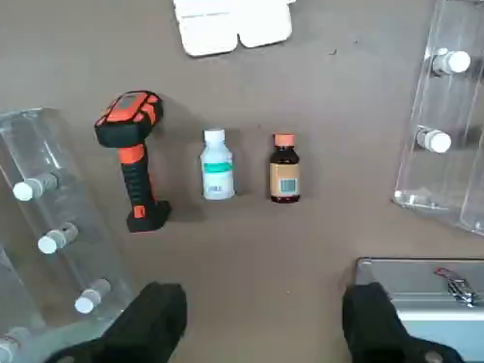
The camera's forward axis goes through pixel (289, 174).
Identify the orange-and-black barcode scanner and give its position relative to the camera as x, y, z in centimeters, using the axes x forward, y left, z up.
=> 46.4, 20.6, 6.2
